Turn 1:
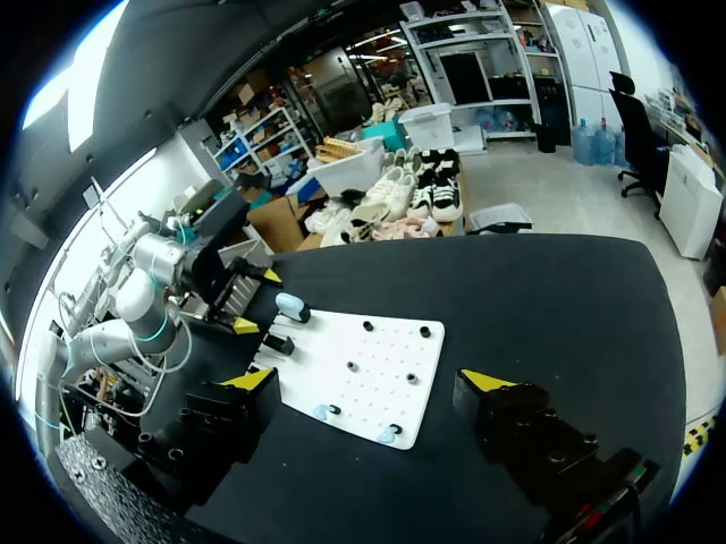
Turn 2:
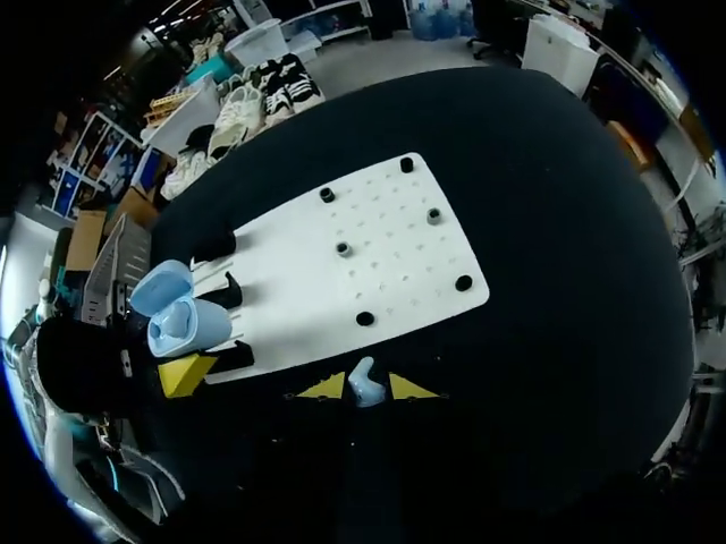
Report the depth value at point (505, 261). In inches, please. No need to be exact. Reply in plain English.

Approximately 7 in.

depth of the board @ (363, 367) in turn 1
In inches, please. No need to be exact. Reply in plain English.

Roughly 11 in.

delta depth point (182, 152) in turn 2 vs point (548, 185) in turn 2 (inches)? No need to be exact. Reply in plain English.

Looks like 18 in.

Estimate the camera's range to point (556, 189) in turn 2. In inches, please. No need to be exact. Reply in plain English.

Approximately 7 in.

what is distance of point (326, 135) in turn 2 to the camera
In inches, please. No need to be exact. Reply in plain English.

Depth: 10 in.

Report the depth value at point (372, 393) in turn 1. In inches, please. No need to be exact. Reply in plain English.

10 in, roughly.

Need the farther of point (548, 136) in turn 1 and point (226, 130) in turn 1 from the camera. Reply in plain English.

Point (226, 130) in turn 1, I'd say.

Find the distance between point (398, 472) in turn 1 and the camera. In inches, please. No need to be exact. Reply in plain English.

About 8 in from the camera.

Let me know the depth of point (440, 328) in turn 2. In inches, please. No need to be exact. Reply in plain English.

About 7 in from the camera.

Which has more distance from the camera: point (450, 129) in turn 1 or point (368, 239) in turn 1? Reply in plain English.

Point (450, 129) in turn 1 is farther.

